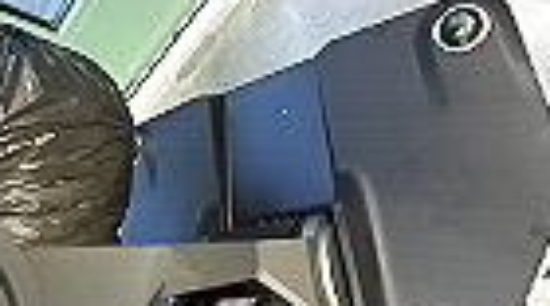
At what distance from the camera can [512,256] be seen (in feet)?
1.221

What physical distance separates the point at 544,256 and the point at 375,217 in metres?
0.161

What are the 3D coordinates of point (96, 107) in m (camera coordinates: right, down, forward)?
(-0.162, -0.041, 0.315)

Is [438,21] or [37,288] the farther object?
[438,21]

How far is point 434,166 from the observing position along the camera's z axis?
0.421 meters

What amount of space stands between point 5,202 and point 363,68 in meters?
0.410

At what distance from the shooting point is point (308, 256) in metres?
0.366

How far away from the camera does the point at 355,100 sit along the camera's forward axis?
1.537 feet

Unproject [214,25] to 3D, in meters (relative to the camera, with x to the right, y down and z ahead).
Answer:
(-0.154, -0.321, 0.895)

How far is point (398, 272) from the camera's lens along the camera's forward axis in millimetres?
410

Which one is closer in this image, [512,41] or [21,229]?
[21,229]

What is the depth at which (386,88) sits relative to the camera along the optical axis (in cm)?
45.4

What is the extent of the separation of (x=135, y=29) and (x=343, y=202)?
33.72 inches

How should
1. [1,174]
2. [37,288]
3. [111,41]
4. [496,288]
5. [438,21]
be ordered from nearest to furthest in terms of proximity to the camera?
[37,288], [1,174], [496,288], [438,21], [111,41]

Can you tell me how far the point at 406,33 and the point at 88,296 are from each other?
44.1 cm

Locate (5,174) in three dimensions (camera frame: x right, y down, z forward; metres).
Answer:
(-0.207, 0.017, 0.261)

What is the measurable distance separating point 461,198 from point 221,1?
0.731 meters

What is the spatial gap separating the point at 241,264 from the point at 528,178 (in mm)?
311

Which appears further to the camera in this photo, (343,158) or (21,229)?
(343,158)

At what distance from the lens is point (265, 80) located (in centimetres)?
58.0

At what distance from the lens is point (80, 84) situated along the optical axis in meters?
0.310

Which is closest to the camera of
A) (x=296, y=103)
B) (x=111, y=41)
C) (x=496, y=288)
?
(x=496, y=288)

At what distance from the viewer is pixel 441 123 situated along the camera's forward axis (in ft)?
1.395
